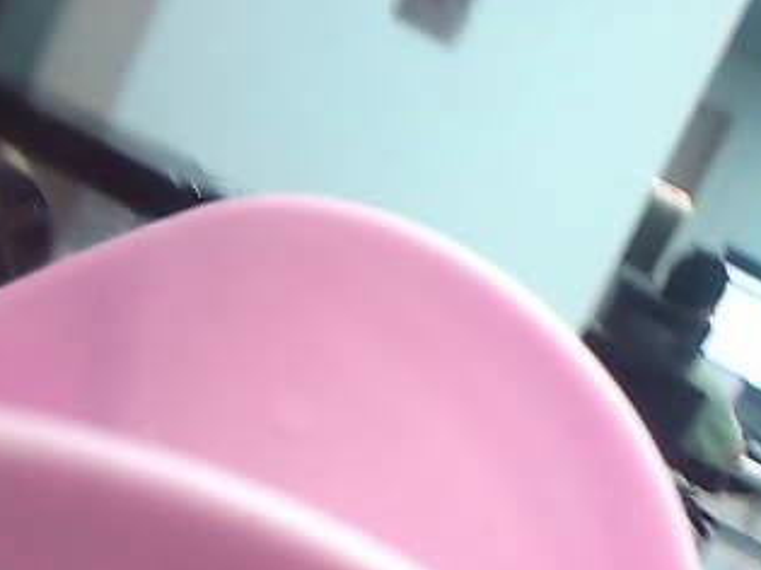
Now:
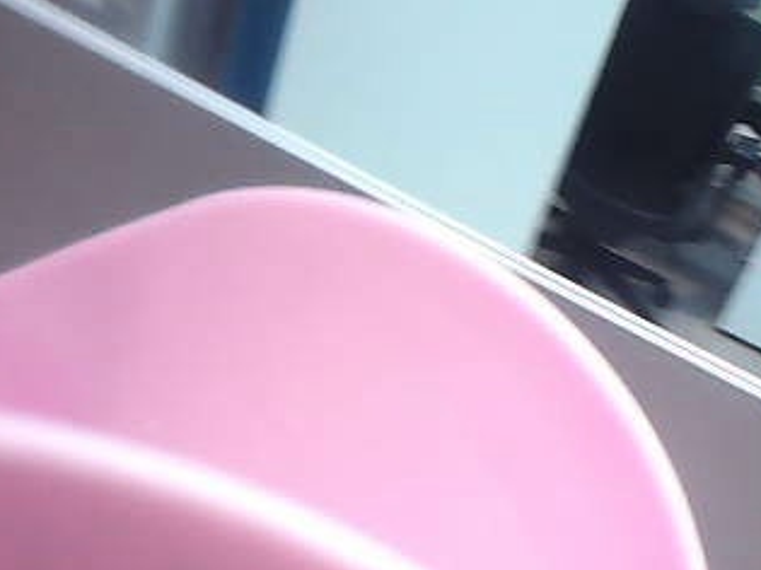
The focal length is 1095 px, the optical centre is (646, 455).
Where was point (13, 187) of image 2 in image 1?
out of view
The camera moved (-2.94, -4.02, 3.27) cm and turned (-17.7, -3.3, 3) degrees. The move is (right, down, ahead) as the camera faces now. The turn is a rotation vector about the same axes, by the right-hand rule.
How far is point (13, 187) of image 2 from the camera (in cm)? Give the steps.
Match in image 1: out of view, so can't triangulate
Depth by eye ≈ 54.8 cm
